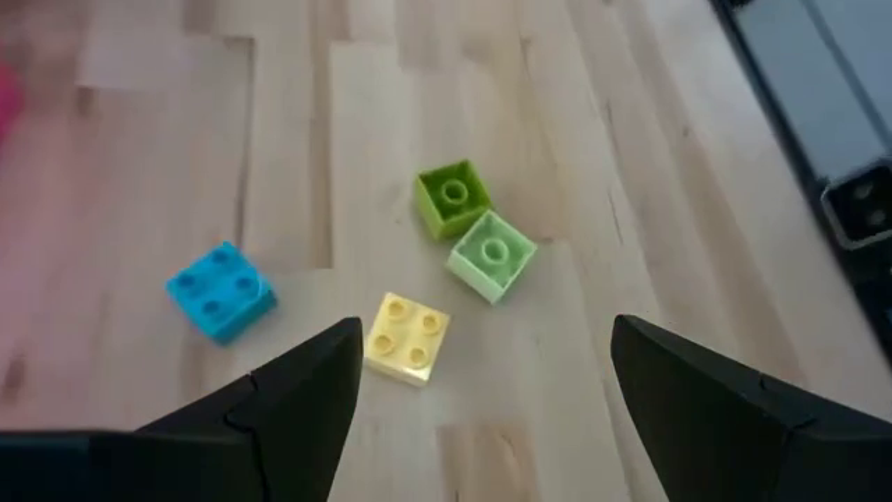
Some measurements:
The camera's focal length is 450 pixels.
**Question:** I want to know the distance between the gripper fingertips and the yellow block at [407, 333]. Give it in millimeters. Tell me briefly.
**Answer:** Roughly 98 mm.

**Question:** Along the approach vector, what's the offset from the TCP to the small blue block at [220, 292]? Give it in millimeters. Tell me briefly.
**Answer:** Looks like 79 mm.

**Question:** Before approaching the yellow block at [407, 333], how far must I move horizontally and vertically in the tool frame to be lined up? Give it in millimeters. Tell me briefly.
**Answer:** Go 29 mm to the left and 46 mm down.

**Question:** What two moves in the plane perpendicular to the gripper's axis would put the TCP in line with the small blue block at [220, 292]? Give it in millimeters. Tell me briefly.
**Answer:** It's 108 mm to the left and 25 mm down.

